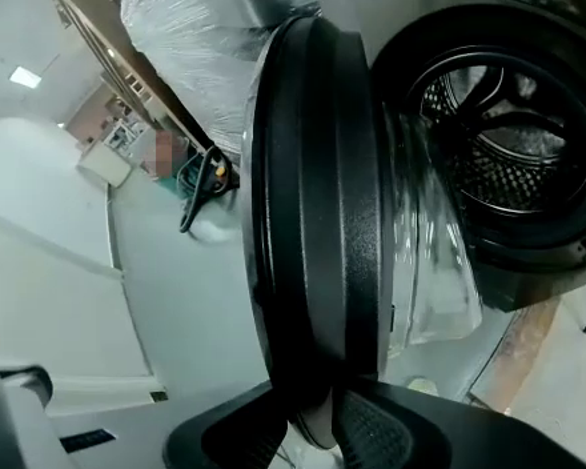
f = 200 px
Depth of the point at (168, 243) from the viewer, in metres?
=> ~1.302 m
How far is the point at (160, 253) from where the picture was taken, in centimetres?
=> ~129.3 cm
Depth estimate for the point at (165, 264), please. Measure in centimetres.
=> ~121.5 cm
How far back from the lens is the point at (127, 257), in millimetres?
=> ~1507 mm
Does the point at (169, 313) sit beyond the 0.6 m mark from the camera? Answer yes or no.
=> Yes
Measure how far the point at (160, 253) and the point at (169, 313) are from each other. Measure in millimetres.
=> ~474 mm
